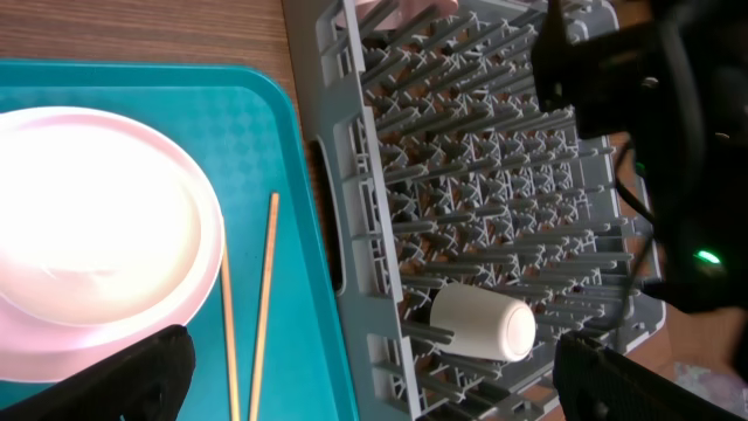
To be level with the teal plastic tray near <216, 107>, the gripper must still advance 275 millimetres.
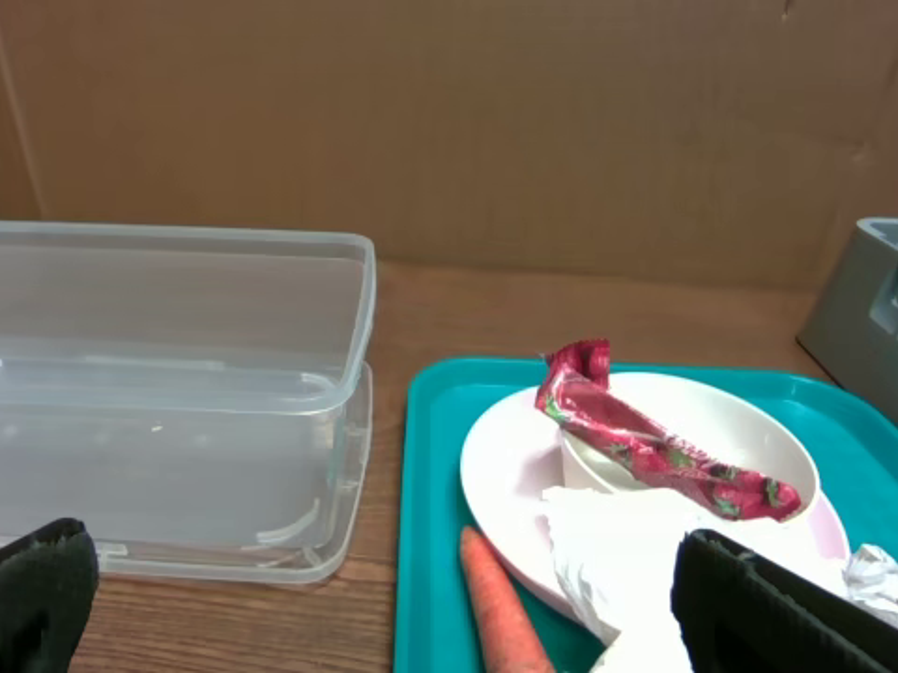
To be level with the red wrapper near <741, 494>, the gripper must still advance 148 millimetres.
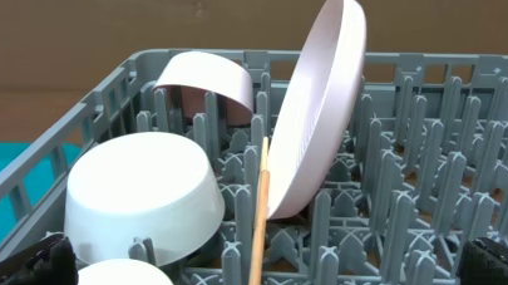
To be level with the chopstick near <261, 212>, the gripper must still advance 159 millimetres.
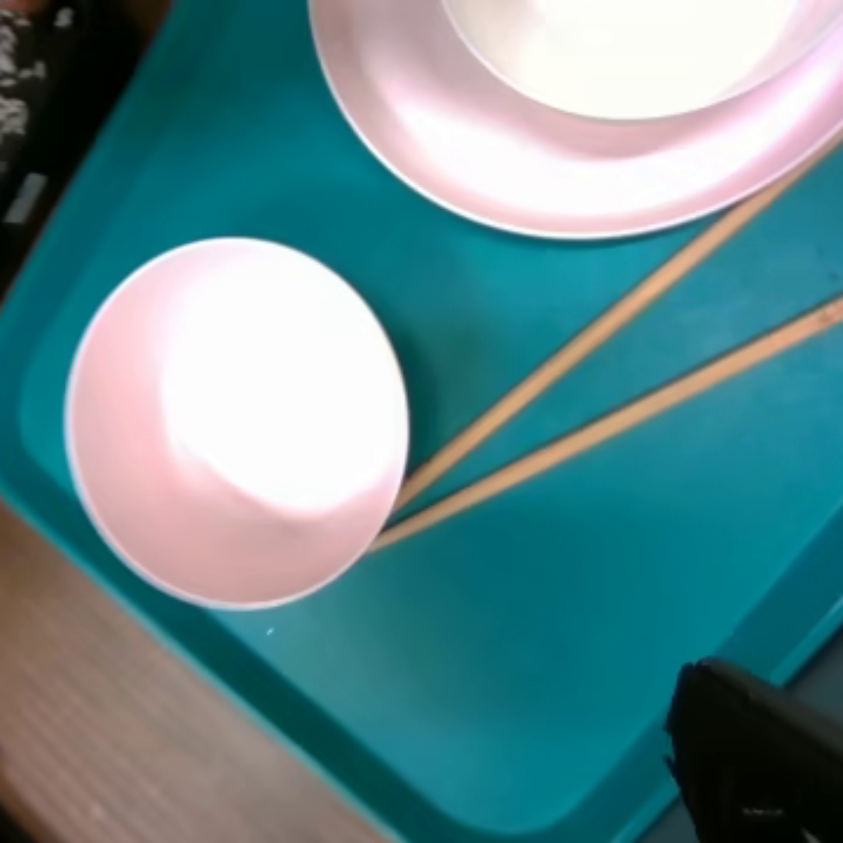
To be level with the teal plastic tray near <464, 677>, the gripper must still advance 140 millimetres.
